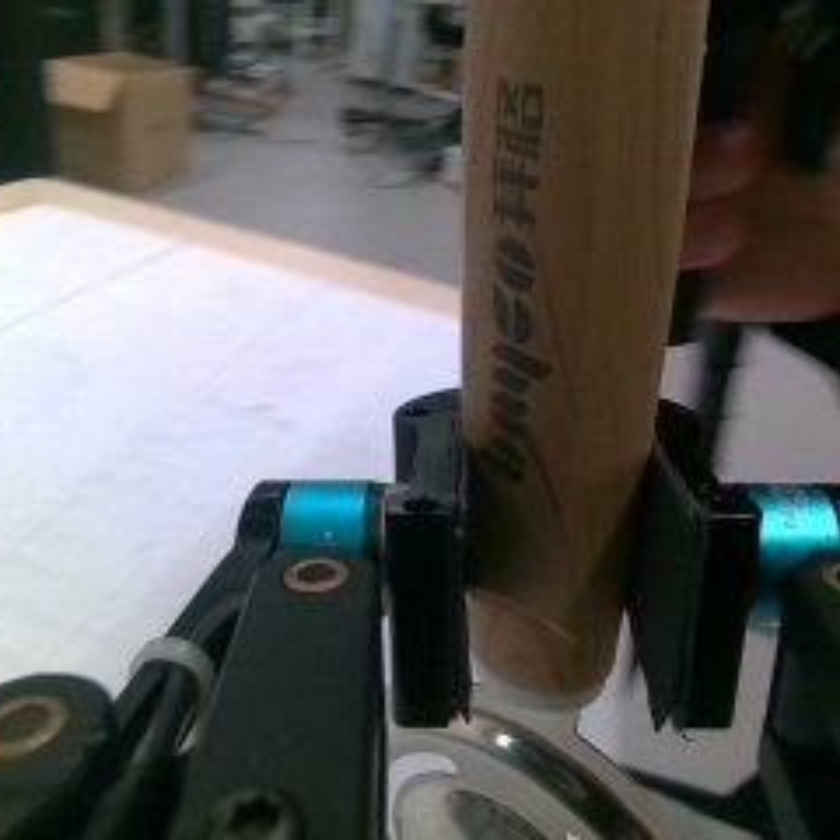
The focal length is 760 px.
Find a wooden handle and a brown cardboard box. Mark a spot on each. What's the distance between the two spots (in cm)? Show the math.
Wooden handle: pixel (582, 64), depth ≈ 7.1 cm
Brown cardboard box: pixel (117, 92), depth ≈ 236.9 cm
Difference across the image ≈ 147.6 cm
Depth difference = 236.9 - 7.1 = 229.8 cm
Straight-line distance = sqrt(difference across the image^2 + depth difference^2) = sqrt(147.6^2 + 229.8^2) = 273.1 cm
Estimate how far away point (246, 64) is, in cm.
454.1
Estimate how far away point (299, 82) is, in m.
4.96
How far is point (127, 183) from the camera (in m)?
2.54
